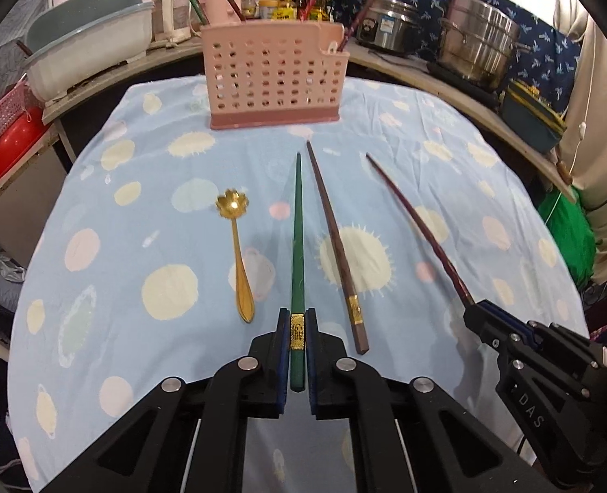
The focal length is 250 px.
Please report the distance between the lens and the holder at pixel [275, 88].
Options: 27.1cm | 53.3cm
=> 27.1cm
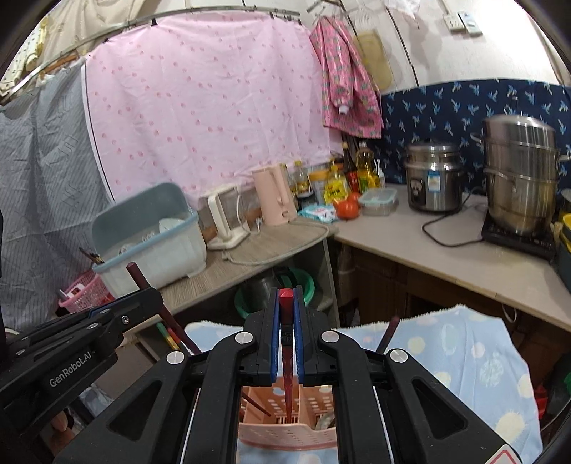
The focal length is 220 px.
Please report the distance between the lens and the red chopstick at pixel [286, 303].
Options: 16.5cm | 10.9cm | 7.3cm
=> 10.9cm
